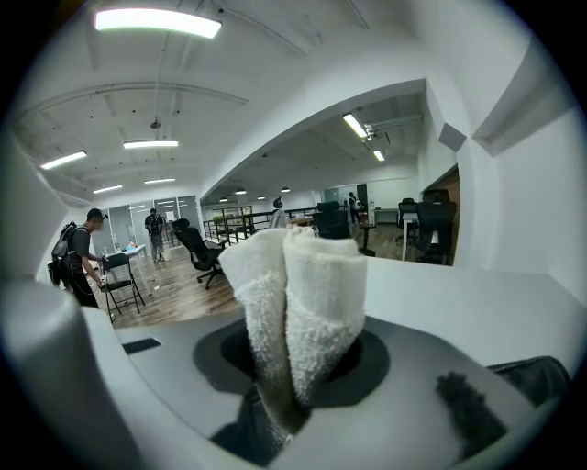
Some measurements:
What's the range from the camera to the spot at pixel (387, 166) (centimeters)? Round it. about 488 centimeters
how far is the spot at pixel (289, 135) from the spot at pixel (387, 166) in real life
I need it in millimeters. about 5258 millimeters
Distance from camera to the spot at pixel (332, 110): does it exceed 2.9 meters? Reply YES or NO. NO
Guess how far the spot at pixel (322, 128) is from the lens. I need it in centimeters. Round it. about 347 centimeters
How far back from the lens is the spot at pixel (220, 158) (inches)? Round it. about 135 inches
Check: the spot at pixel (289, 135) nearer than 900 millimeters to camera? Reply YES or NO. NO
